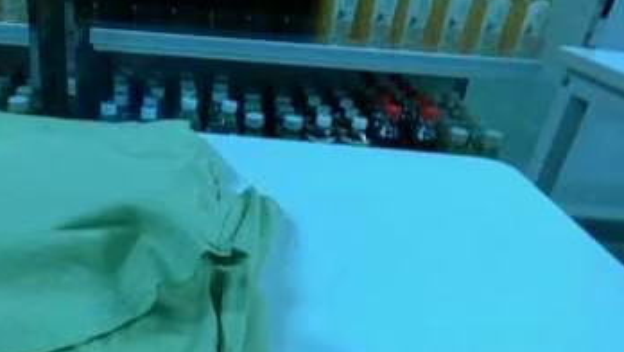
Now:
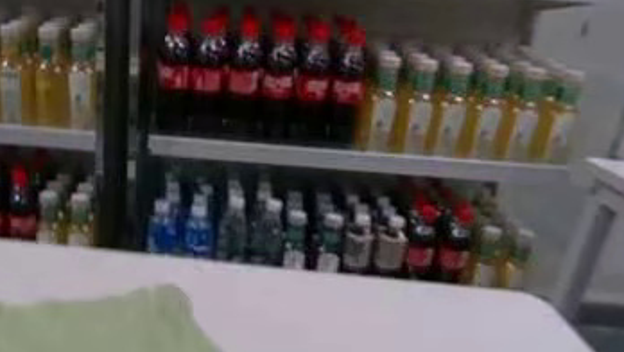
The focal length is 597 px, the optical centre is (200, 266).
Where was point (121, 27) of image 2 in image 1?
out of view
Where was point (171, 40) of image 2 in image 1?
out of view
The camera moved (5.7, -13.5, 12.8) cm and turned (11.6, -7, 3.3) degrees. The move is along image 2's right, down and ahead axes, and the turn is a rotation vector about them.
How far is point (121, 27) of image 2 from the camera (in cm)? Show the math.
In image 1: out of view, so can't triangulate
Depth ~ 105.8 cm
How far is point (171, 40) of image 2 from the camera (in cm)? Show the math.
In image 1: out of view, so can't triangulate
Depth ~ 117.1 cm
